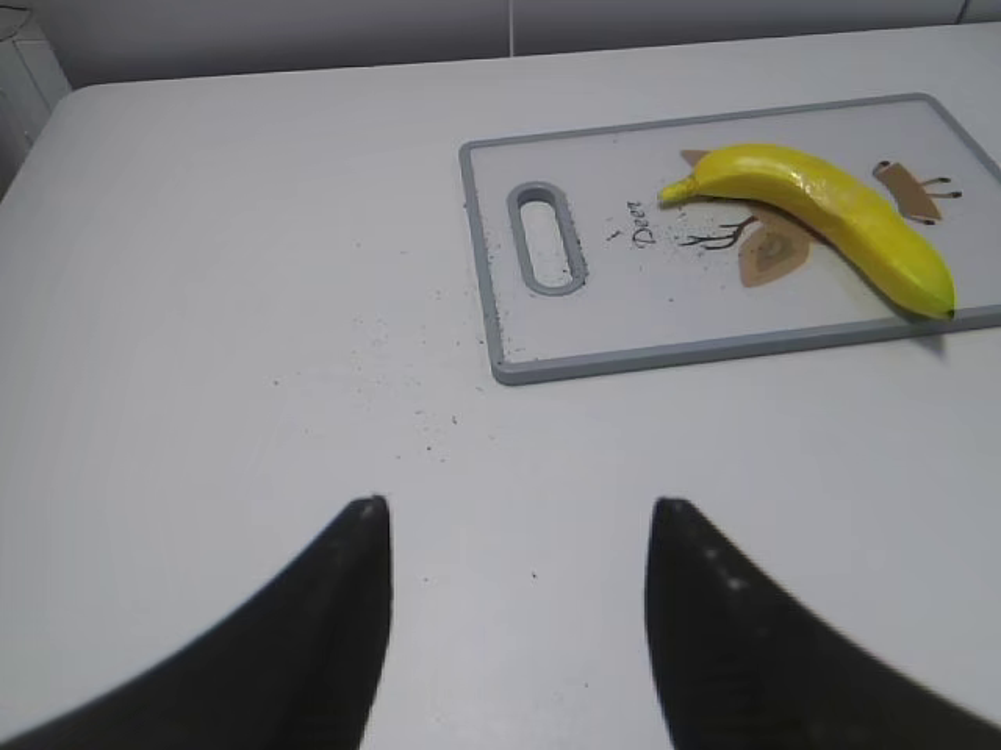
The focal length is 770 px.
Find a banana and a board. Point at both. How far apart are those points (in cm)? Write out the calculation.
Banana: at (839, 219), depth ≈ 46.6 cm
Board: at (485, 267), depth ≈ 48.7 cm
Difference in the image plane ≈ 21.5 cm
Depth difference = 48.7 - 46.6 = 2.1 cm
Total distance = √(difference in the image plane² + depth difference²) = √(21.5² + 2.1²) = 21.6 cm
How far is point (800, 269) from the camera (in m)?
0.474
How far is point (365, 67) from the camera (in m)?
0.657
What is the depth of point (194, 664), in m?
0.074
